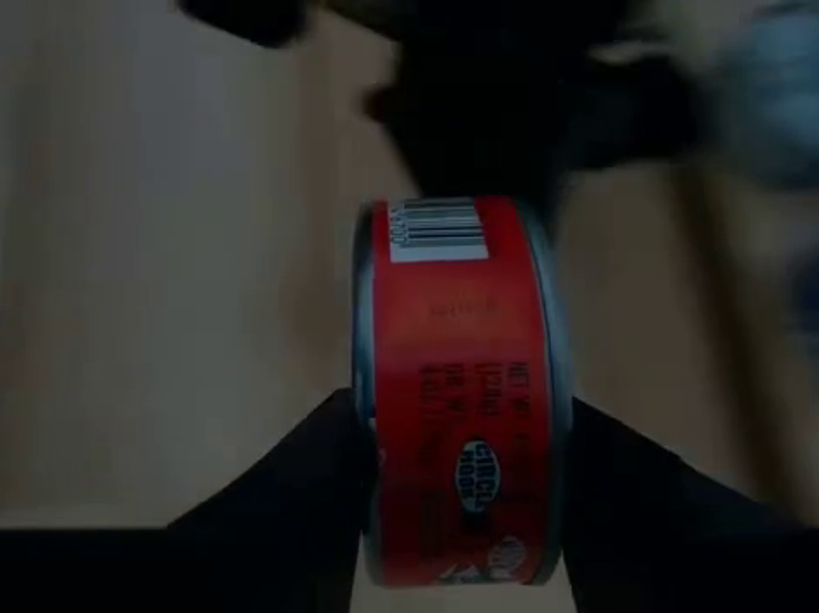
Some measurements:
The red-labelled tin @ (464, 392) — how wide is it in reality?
Probably around 3.1 cm.

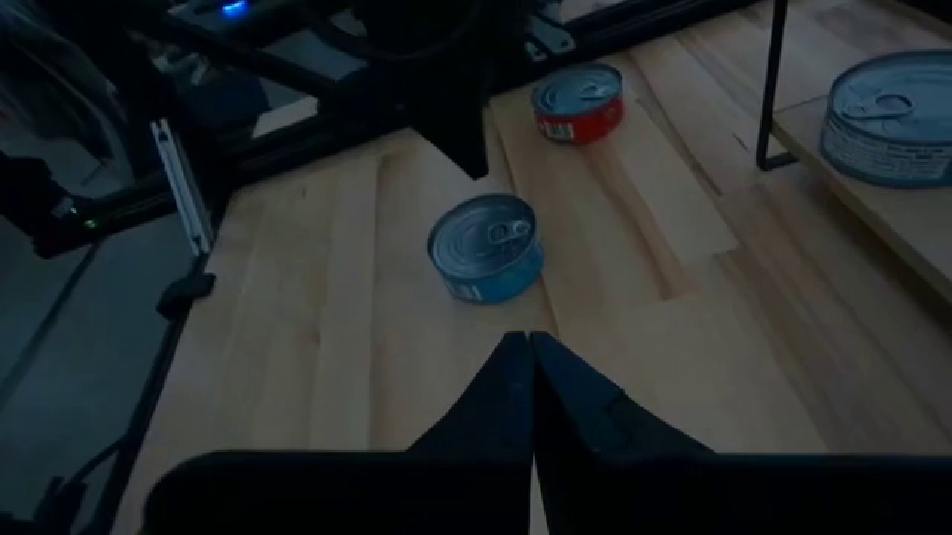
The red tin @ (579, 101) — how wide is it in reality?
Probably around 8.0 cm.

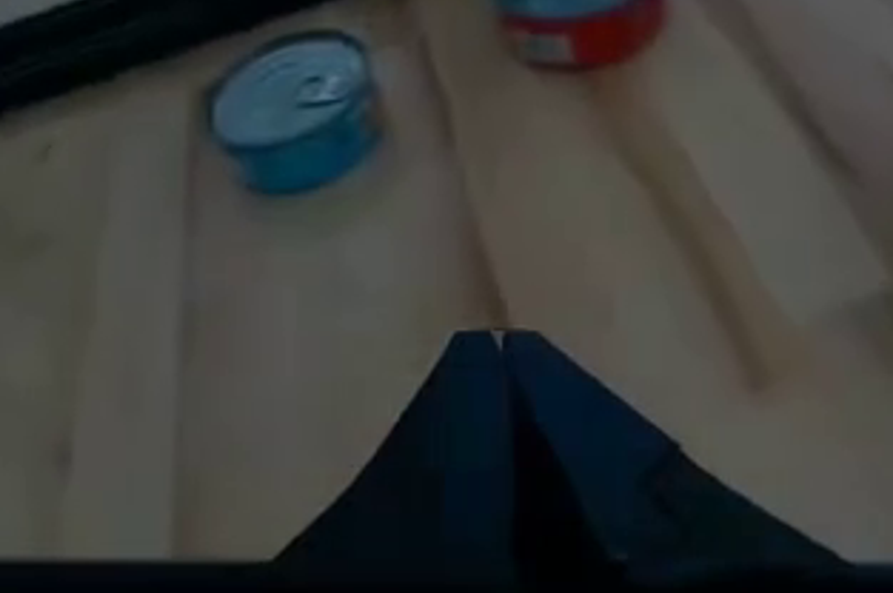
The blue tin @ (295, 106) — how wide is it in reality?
Probably around 7.6 cm.

